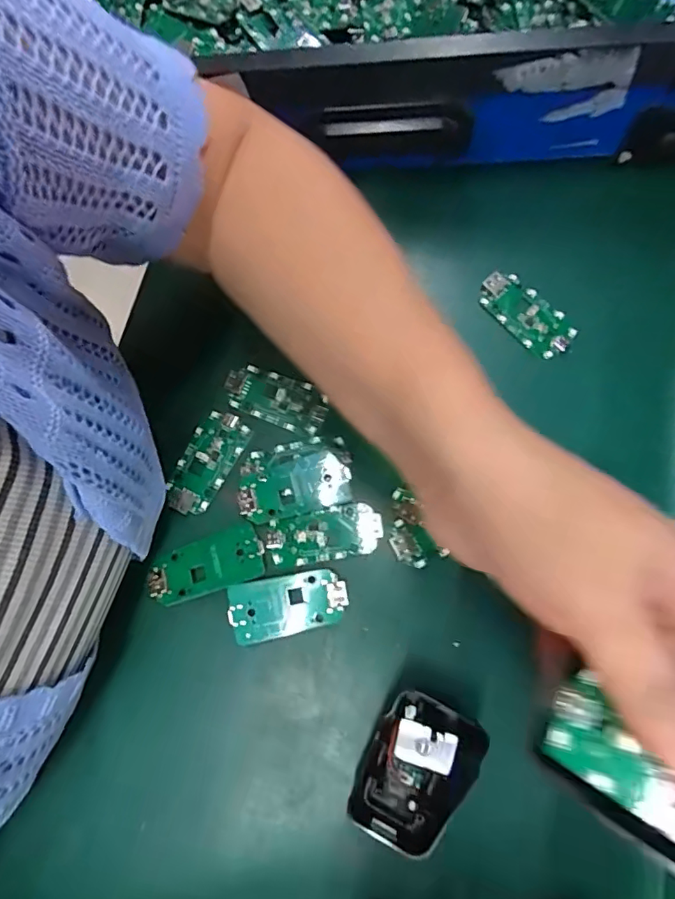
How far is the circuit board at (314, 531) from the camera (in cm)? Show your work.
Edge pixels: (263, 548), (382, 524)
Real size: about 6.8 cm
Size in pixels = sqrt((382 - 263)^2 + (548 - 524)^2) = 121 px
Focal length: about 510 px
Distance from the camera = focal length * real size / size in pixels = 510 * 6.8 / 121 = 28.7 cm
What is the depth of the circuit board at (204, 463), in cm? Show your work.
Edge pixels: (236, 414), (173, 510)
Real size: about 6.8 cm
Size in pixels = sqrt((236 - 173)^2 + (510 - 414)^2) = 115 px
Distance from the camera = focal length * real size / size in pixels = 510 * 6.8 / 115 = 30.2 cm
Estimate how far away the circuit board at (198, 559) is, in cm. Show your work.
Edge pixels: (146, 586), (263, 546)
Real size: about 6.8 cm
Size in pixels = sqrt((263 - 146)^2 + (586 - 546)^2) = 124 px
Distance from the camera = focal length * real size / size in pixels = 510 * 6.8 / 124 = 28.0 cm
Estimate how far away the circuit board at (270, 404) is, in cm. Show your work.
Edge pixels: (226, 379), (326, 417)
Real size: about 6.5 cm
Size in pixels = sqrt((326 - 226)^2 + (417 - 379)^2) = 107 px
Distance from the camera = focal length * real size / size in pixels = 510 * 6.5 / 107 = 31.0 cm
